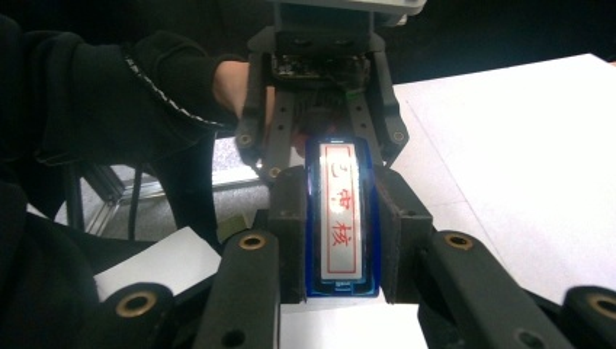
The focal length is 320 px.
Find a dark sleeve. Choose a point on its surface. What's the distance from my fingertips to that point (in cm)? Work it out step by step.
Where the fingertips would meet: at (332, 192), depth ≈ 11.2 cm
Dark sleeve: at (131, 108), depth ≈ 26.8 cm
Forward = object depth - fingertip depth = 26.8 - 11.2 = 15.6 cm
Right of the fingertips ≈ -15.9 cm
Down from the fingertips ≈ -6.2 cm
Distance = sqrt(forward^2 + right^2 + down^2) = sqrt(15.6^2 + (-15.9)^2 + (-6.2)^2) = 23.1 cm
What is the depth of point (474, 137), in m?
0.38
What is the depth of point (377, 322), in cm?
23.9
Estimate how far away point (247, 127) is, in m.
0.15
